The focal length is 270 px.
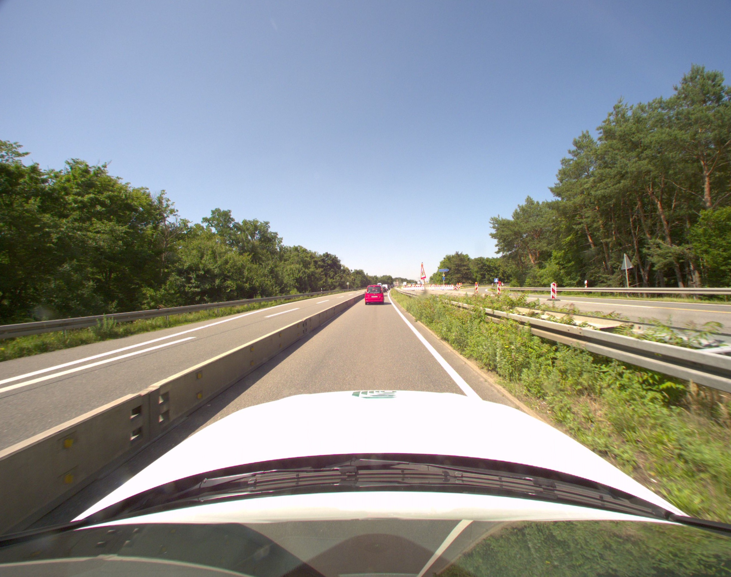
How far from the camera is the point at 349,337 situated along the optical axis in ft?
26.9

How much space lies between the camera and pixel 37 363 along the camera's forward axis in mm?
5900

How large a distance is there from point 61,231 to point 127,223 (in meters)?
11.1

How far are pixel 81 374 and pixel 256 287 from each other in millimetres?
22058

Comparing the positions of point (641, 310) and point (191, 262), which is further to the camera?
point (191, 262)

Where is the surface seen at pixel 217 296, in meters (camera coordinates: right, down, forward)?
(-12.10, 0.76, 21.67)

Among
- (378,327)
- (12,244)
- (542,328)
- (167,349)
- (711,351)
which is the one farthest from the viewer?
(12,244)

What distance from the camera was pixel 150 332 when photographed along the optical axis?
32.6 ft

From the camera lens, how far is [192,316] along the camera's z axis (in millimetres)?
13940

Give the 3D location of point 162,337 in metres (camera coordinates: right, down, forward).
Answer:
(-6.76, 1.61, 8.86)

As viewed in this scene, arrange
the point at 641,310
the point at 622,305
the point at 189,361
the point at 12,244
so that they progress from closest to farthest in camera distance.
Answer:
the point at 189,361 → the point at 641,310 → the point at 622,305 → the point at 12,244

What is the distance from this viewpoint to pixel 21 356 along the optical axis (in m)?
6.56

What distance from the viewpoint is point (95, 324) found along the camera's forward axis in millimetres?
8723

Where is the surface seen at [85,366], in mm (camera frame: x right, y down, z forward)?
(-5699, 1579, 5464)

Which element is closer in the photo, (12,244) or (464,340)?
(464,340)

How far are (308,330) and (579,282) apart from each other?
35417mm

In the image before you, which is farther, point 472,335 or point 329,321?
point 329,321

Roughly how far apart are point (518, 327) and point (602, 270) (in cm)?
3247

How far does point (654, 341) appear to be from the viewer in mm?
3026

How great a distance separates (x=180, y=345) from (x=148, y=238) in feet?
104

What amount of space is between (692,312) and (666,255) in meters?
14.1

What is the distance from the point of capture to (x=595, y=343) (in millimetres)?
3446

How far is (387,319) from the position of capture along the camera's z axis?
1252 centimetres
